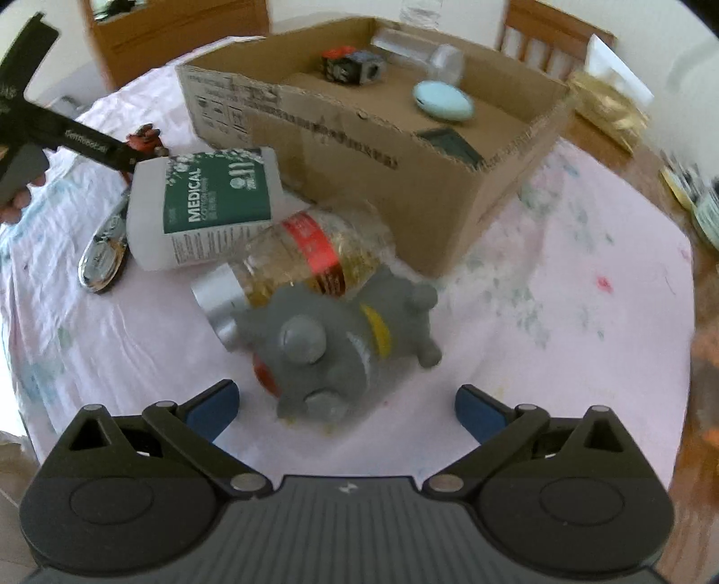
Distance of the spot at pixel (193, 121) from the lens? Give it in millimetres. About 230 mm.
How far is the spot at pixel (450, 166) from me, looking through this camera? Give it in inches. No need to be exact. About 5 in.
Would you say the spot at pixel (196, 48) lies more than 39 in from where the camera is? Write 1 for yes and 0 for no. 0
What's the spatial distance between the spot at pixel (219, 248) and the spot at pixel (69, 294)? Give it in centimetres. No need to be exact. About 13 cm.
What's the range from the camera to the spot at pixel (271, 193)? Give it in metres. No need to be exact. About 0.16 m.
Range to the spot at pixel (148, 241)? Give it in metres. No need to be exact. About 0.14 m.
